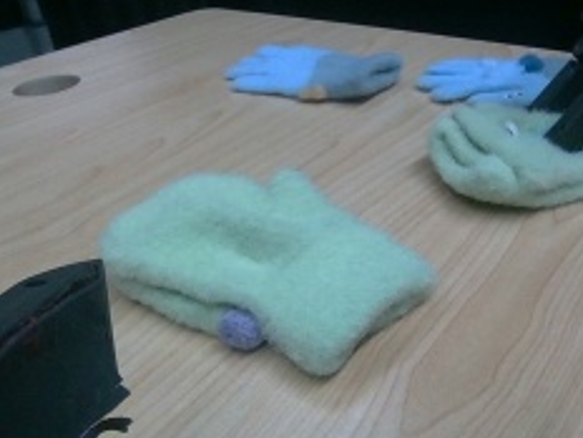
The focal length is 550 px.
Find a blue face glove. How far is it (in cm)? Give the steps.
Position in the image: (300, 71)
Edges: (227, 73), (398, 73)
Size in the image = 398 − 227 = 171 px
Physical size ≈ 12.7 cm
Depth = focal length × physical size ÷ size in the image = 550 × 12.7 ÷ 171 = 40.8 cm
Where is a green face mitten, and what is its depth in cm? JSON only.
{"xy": [234, 252], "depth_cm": 19.5}
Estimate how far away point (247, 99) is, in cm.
37.1
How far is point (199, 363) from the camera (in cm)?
17.8
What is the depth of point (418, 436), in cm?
15.2
